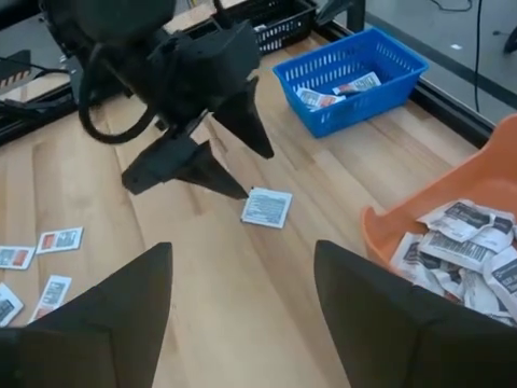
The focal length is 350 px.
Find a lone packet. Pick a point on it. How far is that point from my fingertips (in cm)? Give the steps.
Where the fingertips would meet: pixel (247, 255), depth ≈ 10.9 cm
Lone packet: pixel (267, 207), depth ≈ 40.4 cm
Forward = object depth - fingertip depth = 40.4 - 10.9 = 29.5 cm
Right of the fingertips ≈ 5.2 cm
Down from the fingertips ≈ -0.5 cm
Total distance = sqrt(forward^2 + right^2 + down^2) = sqrt(29.5^2 + 5.2^2 + (-0.5)^2) = 30.0 cm
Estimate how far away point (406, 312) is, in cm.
6.4
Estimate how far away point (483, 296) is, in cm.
28.3
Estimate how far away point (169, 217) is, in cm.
43.3
